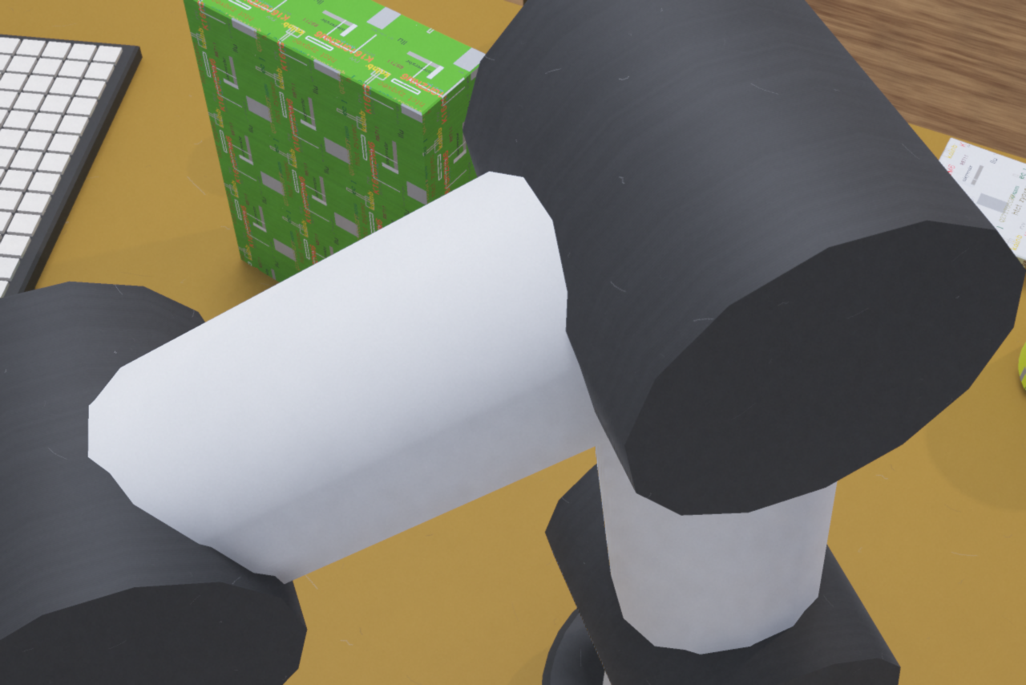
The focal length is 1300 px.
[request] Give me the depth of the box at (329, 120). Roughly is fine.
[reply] Approximately 0.67 metres.
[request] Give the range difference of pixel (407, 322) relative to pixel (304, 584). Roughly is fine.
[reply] Approximately -0.35 metres.
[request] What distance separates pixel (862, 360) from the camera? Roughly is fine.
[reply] Approximately 0.31 metres.
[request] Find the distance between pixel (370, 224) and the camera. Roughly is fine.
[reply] Approximately 0.71 metres.
